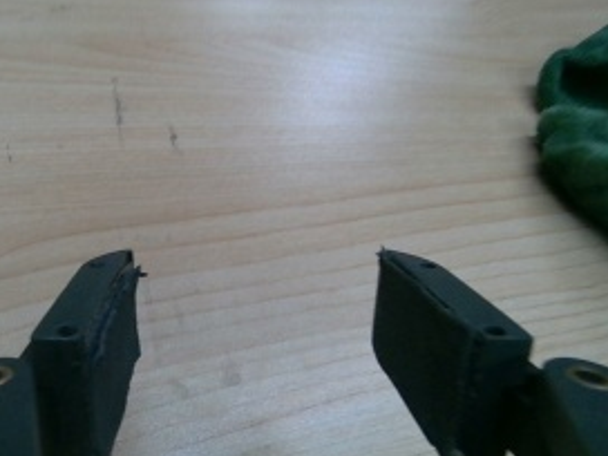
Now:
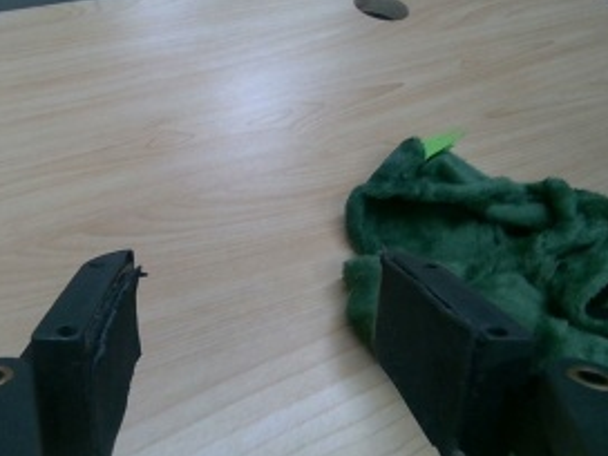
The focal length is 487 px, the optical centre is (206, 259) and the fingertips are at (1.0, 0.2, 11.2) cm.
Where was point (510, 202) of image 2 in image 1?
out of view
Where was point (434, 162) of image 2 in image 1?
out of view
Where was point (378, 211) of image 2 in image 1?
[572, 85]
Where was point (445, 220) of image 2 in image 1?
out of view
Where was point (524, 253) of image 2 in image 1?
out of view
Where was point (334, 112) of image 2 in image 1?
[522, 1]
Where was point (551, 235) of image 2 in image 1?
out of view
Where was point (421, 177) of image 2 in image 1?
out of view
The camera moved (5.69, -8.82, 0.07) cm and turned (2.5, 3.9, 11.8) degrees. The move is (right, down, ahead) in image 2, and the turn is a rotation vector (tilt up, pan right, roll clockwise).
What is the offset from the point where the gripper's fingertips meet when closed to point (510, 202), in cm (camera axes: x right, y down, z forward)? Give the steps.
In image 1: out of view, so can't triangulate
Depth: about 26.2 cm
Right of the camera: about 16.6 cm
Down from the camera: about -3.1 cm
Offset = (right, down, depth) - fingertips = (16.6, -3.1, 26.2) - (1.0, 0.2, 11.2) = (15.6, -3.3, 15.0) cm
Between the fingers? no
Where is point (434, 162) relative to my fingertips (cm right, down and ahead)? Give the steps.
In image 1: out of view, so can't triangulate
Depth: about 25.3 cm
Right of the camera: about 12.0 cm
Down from the camera: about -5.1 cm
Offset = (right, down, depth) - fingertips = (12.0, -5.1, 25.3) - (1.0, 0.2, 11.2) = (11.0, -5.3, 14.1) cm
Between the fingers? no
